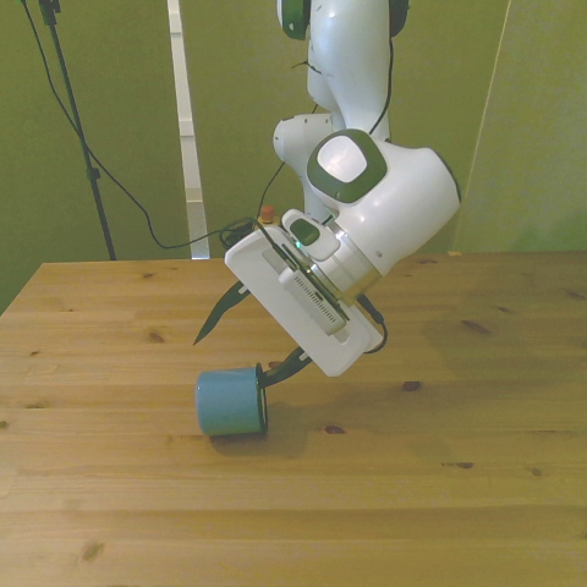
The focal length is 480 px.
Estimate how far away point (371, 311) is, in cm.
56.5
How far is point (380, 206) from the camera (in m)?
0.512
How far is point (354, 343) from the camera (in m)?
0.561
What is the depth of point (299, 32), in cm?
80.4
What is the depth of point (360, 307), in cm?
56.7
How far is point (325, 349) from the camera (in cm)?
56.5
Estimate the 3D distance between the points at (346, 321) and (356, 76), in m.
0.345
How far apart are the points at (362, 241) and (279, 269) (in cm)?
9.9
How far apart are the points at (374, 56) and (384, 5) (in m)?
0.065
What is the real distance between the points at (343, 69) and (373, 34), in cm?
5.5
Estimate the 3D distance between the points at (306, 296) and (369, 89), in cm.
32.2
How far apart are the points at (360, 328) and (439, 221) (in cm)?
14.5
